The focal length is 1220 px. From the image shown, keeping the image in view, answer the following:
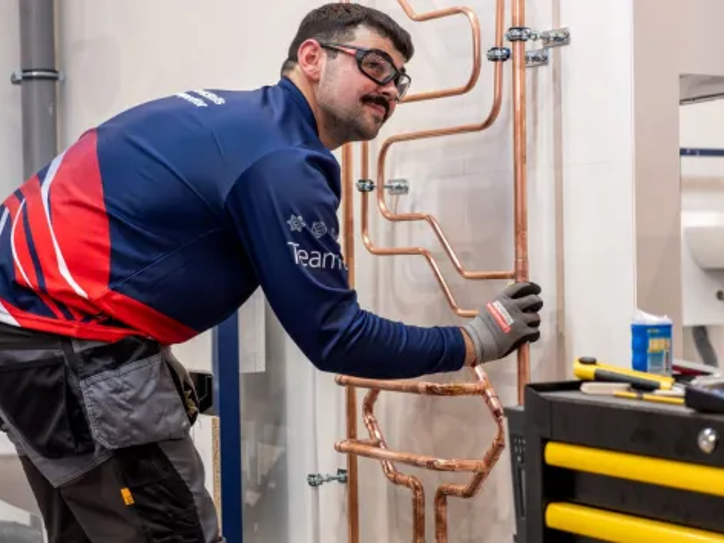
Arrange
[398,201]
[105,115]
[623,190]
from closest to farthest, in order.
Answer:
[623,190] → [398,201] → [105,115]

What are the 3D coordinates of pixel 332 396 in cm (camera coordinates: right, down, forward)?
(-8, 35, 337)

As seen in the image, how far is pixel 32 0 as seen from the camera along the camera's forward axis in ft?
14.9

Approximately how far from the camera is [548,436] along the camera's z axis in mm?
1616

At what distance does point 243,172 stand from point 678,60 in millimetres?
1003

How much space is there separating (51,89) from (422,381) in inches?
89.7

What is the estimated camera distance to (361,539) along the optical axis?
3332 millimetres

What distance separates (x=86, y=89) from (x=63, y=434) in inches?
105

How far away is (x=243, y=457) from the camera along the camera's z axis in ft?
11.9

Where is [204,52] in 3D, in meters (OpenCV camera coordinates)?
(-0.49, -0.68, 3.80)

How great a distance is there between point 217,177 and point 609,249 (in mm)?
893

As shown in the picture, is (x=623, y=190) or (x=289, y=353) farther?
(x=289, y=353)

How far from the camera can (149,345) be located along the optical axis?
2.13 metres

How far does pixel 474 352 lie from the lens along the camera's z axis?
2.17 m

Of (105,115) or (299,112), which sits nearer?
(299,112)

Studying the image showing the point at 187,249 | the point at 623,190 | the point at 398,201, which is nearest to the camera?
the point at 187,249

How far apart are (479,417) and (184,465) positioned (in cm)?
96

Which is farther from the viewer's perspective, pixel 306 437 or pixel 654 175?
pixel 306 437

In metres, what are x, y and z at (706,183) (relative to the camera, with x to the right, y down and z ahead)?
(0.91, -0.23, 3.22)

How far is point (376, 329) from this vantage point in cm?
208

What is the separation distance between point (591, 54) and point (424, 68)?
589mm

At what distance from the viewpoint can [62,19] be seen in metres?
4.70

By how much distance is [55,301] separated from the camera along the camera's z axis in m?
2.10
